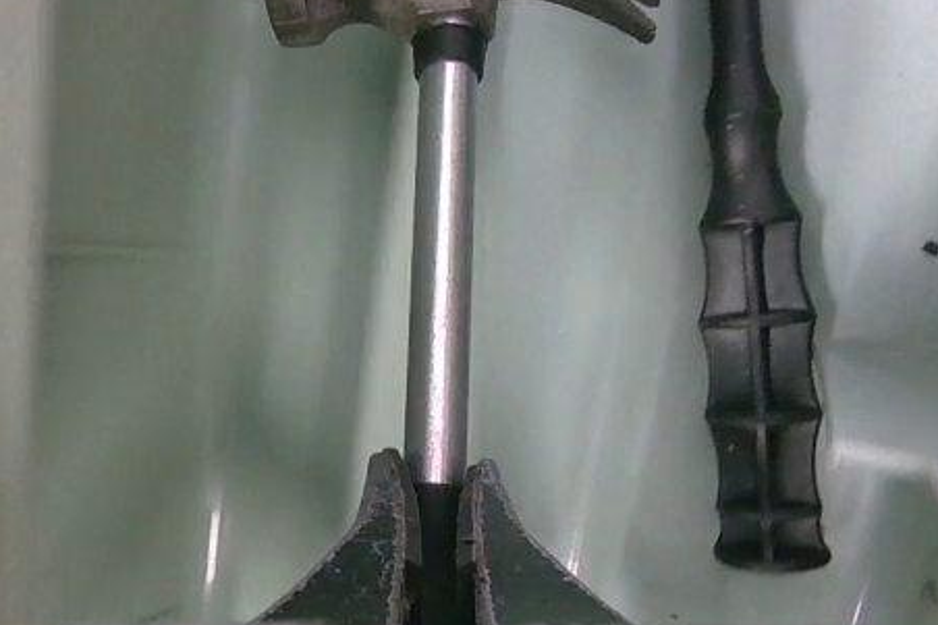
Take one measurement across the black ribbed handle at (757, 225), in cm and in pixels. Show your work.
Actual span ≈ 1.9 cm
Opposite edges: (702, 229), (799, 223)
Span in the image = √((799 − 702)² + (229 − 223)²) = 97 px
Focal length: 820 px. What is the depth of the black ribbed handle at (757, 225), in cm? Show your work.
Depth = focal length × actual span / span in the image = 820 × 1.9 / 97 = 16.1 cm
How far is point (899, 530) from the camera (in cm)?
17.4
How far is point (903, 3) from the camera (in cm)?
16.1
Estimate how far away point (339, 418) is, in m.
0.23
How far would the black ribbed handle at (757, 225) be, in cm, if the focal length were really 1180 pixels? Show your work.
Depth = focal length × actual span / span in the image = 1180 × 1.9 / 97 = 23.1 cm
